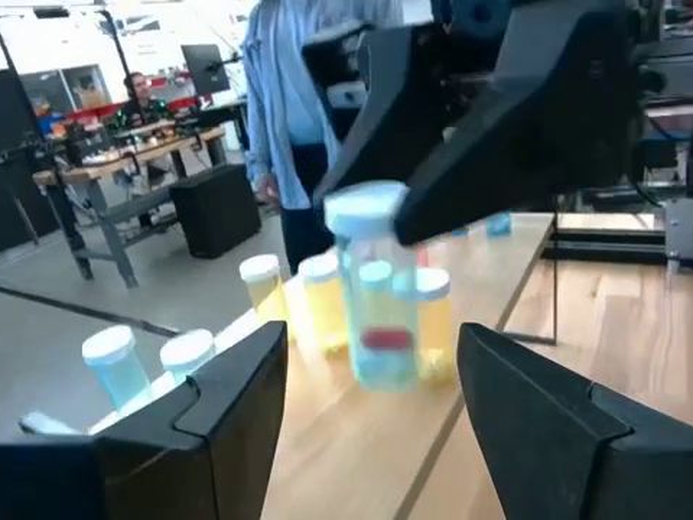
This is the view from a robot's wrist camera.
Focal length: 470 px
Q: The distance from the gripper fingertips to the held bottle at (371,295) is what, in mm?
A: 31 millimeters.
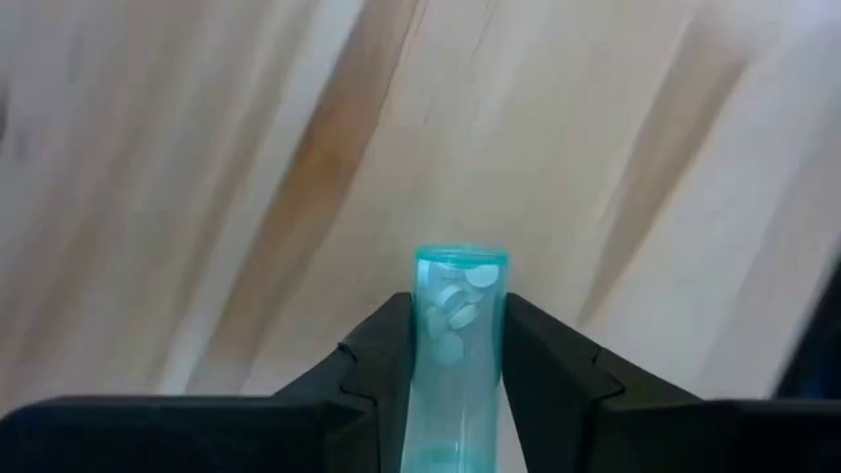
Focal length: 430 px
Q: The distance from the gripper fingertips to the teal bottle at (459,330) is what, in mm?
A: 16 millimeters.
